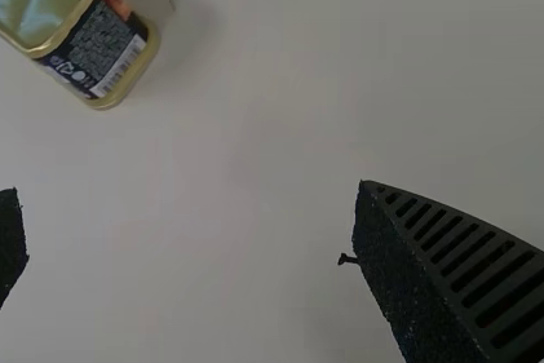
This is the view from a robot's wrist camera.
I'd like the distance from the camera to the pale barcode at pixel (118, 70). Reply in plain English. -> Roughly 0.254 m from the viewpoint.
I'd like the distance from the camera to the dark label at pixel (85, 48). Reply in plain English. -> Roughly 0.234 m from the viewpoint.
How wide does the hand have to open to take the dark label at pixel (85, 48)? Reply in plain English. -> I'd say 0.046 m.
